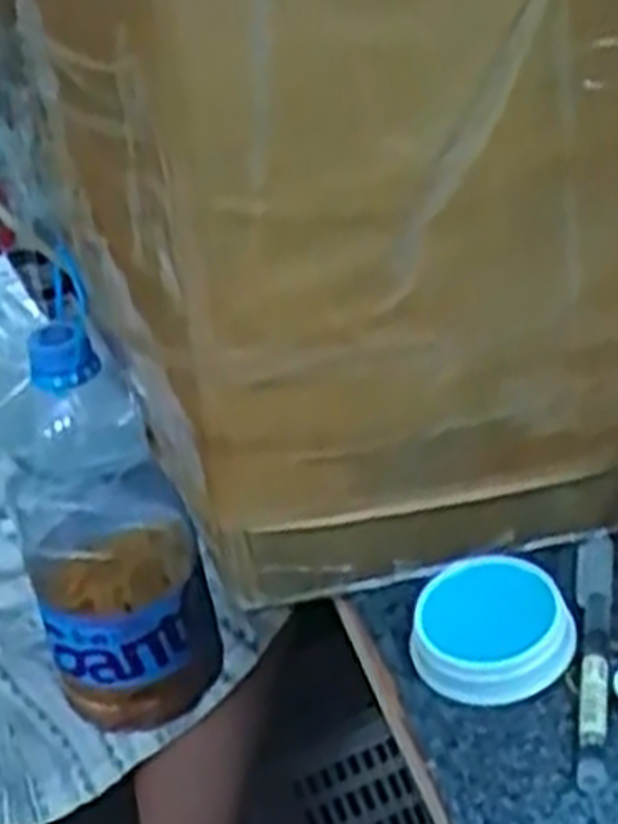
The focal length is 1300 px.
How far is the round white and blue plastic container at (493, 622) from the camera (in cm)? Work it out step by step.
Edges: (411, 631), (577, 631)
True span ~ 6.4 cm
Span in the image = 577 - 411 = 166 px
Depth = focal length * true span / span in the image = 1300 * 6.4 / 166 = 50.1 cm
